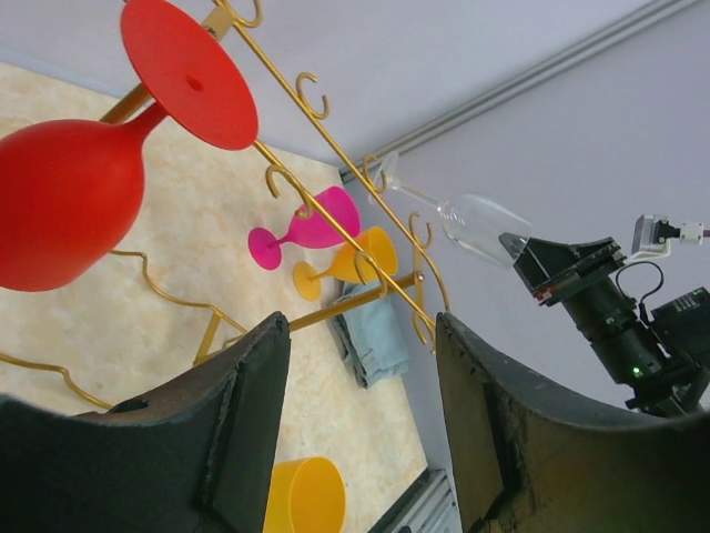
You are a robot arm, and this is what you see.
Give me the range from the camera to the rack at pixel (358, 303). I need it in inches.
15 inches.
Give me the range from the camera to the spot at pixel (274, 253). I need it in inches.
29 inches.
Give me the range from the camera to the spot at pixel (550, 163). I need it in inches.
33 inches.
Give me the range from the camera to the spot at pixel (554, 394). I need it in inches.
3 inches.
Give me the range from the camera to the spot at pixel (61, 394). I need it in inches.
16 inches.
